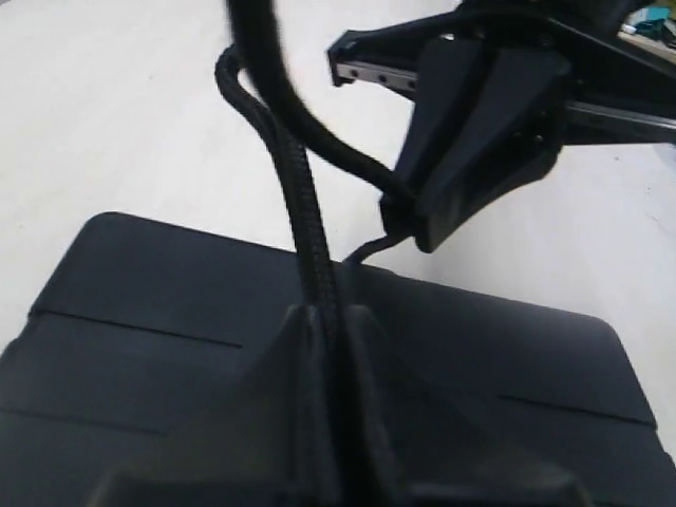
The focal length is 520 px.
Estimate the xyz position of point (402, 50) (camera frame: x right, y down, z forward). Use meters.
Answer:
(0.030, -0.079, 0.231)

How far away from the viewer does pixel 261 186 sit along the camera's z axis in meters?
0.384

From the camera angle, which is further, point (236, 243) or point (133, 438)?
point (236, 243)

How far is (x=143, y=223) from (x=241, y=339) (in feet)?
0.247

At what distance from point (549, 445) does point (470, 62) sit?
149 millimetres

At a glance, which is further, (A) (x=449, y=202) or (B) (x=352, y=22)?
(B) (x=352, y=22)

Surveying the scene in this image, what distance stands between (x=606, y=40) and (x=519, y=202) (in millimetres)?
280

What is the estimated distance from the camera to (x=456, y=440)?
0.065 m

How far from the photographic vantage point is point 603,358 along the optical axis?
24.4 centimetres

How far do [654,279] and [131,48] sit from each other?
497mm

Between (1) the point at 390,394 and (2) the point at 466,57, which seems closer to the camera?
(1) the point at 390,394

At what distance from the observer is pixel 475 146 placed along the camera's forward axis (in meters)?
0.170

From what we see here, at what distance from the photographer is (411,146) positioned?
0.181 meters

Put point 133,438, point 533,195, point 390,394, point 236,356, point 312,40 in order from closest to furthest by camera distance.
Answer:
point 390,394
point 133,438
point 236,356
point 533,195
point 312,40

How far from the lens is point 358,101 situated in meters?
0.521

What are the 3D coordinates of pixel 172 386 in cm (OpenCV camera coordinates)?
(-5.7, 5.4, 18.2)

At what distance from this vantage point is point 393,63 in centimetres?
23.6

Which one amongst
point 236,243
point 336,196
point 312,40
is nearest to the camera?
point 236,243

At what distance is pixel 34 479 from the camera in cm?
15.1

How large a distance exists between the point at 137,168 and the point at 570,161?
409 millimetres

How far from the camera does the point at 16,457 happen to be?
0.505 ft

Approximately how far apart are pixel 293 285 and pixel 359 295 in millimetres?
31

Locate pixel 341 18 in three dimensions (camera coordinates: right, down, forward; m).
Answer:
(0.008, -0.278, 0.689)
